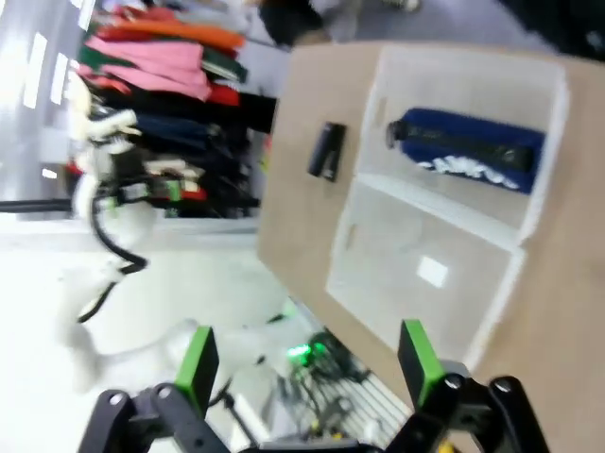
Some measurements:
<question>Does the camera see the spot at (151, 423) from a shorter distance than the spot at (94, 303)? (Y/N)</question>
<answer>Y</answer>
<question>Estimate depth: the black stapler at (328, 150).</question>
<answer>around 657 mm</answer>
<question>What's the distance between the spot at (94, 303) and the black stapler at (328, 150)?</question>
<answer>around 633 mm</answer>
